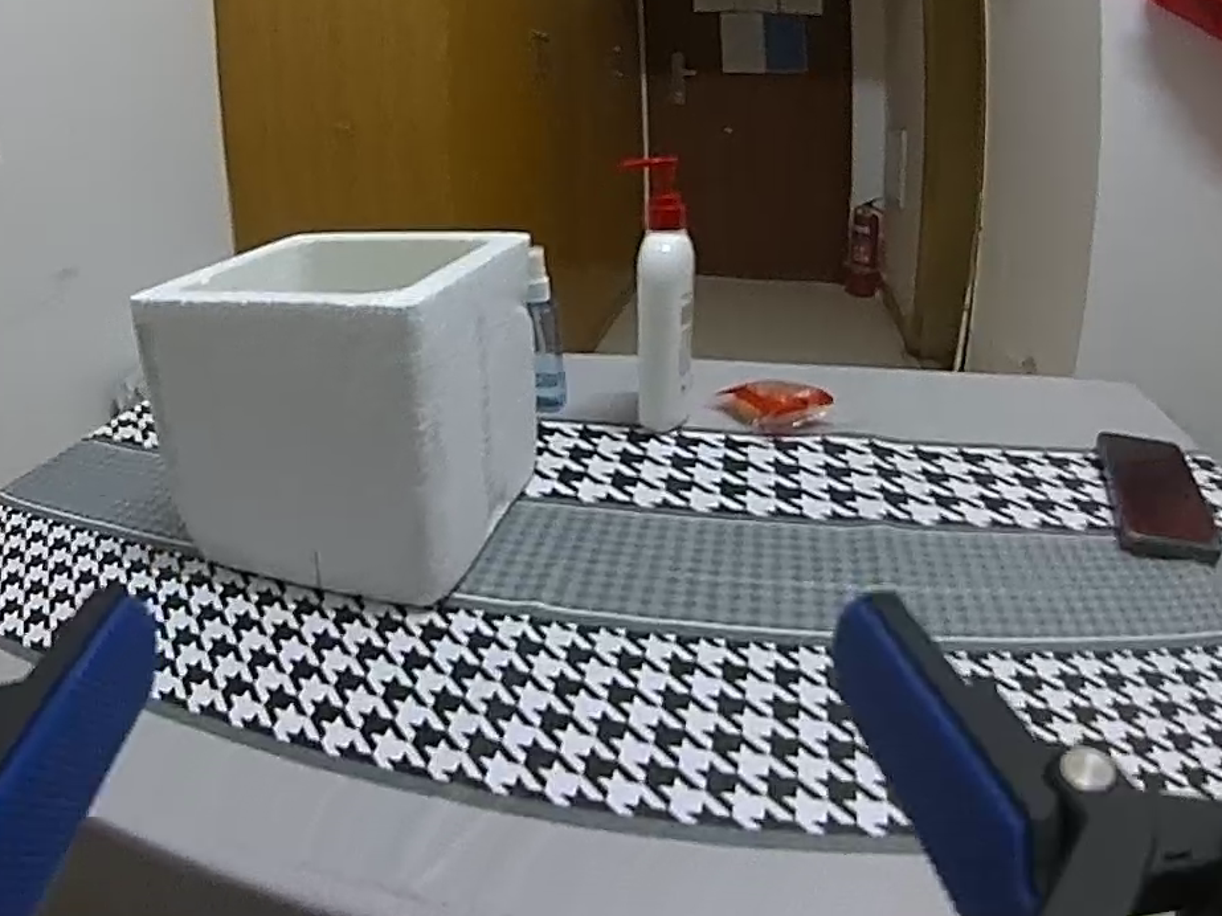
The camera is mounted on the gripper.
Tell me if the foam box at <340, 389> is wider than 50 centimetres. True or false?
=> False.
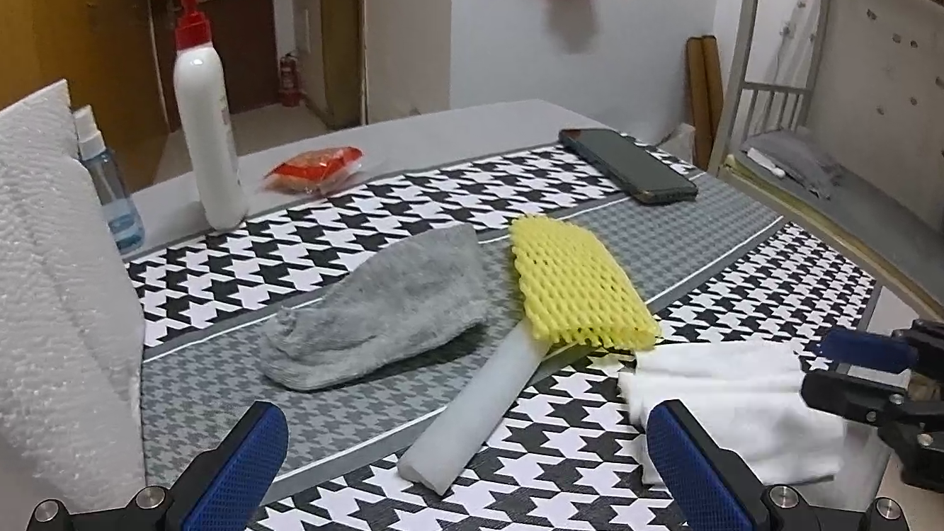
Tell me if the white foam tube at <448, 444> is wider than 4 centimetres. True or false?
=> False.
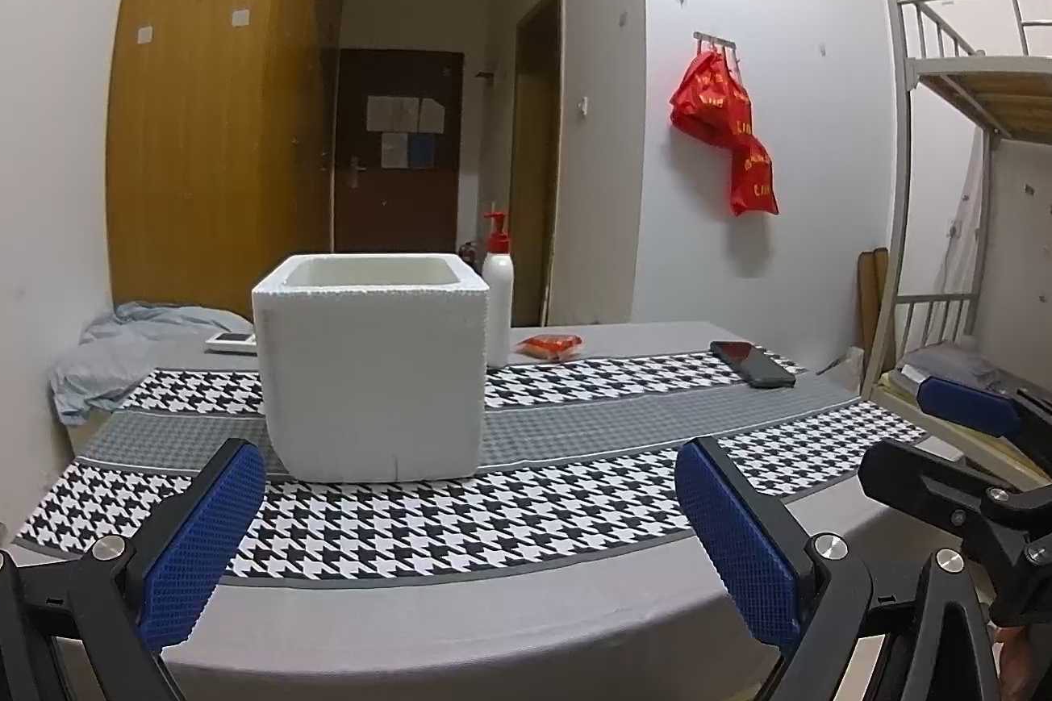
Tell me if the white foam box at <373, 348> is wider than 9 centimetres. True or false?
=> True.
